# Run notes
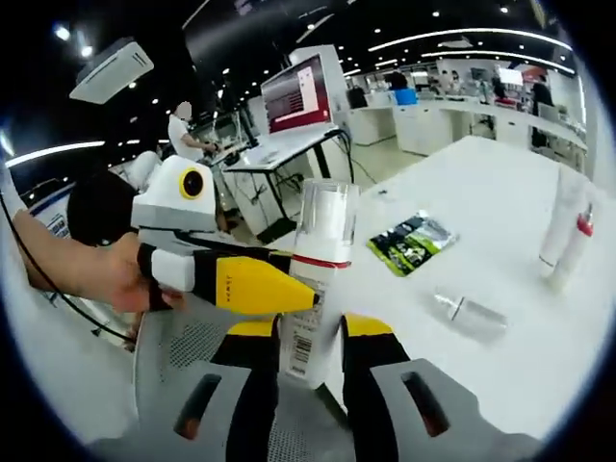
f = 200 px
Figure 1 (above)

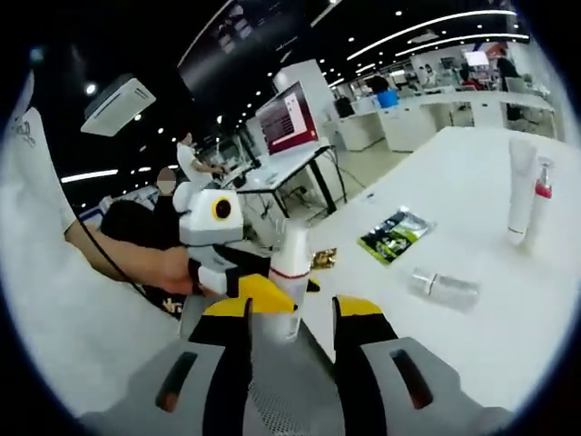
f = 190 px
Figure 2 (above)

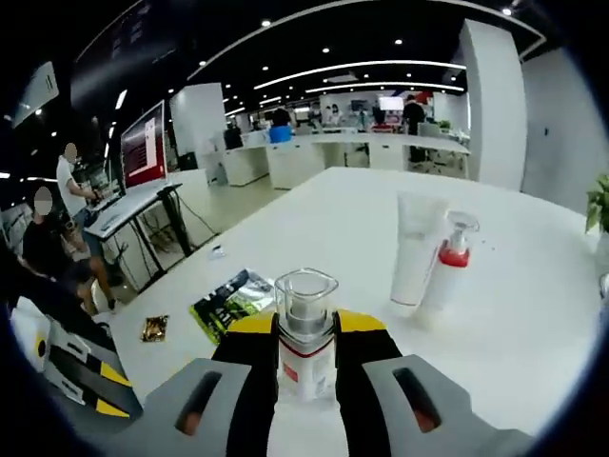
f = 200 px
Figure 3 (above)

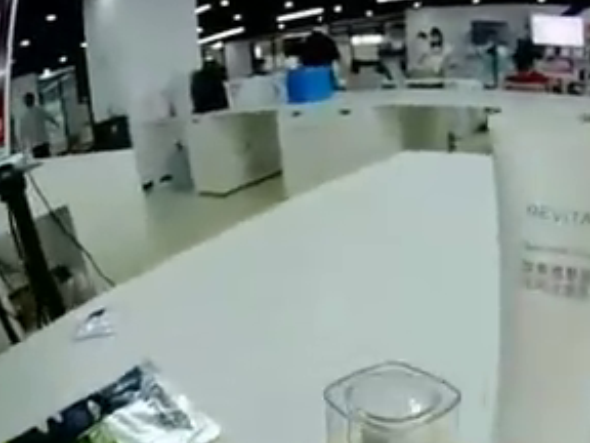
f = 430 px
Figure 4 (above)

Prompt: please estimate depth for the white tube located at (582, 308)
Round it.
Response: About 0.10 m

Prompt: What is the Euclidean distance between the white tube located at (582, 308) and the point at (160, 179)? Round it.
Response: About 4.69 m

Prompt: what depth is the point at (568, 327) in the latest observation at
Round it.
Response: About 0.10 m

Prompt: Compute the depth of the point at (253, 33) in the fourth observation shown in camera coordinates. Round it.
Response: About 5.65 m

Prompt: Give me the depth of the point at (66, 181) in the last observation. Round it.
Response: About 1.82 m

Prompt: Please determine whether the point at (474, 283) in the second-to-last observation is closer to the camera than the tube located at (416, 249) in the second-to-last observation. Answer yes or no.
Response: No

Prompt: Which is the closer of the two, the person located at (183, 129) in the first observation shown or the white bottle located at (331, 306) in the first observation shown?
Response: The white bottle

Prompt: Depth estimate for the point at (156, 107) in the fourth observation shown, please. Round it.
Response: About 4.34 m

